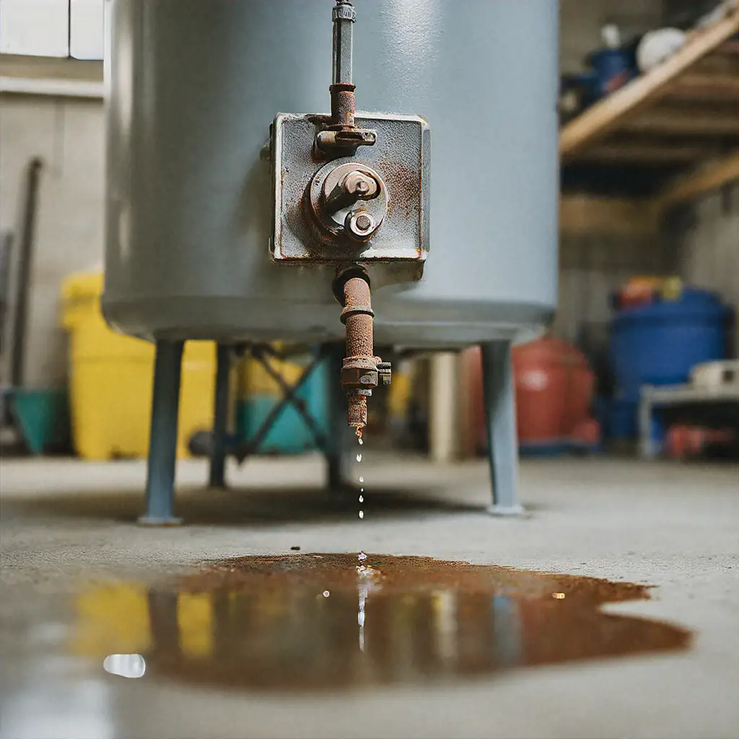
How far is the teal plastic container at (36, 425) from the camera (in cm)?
398.6
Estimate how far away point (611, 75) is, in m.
3.625
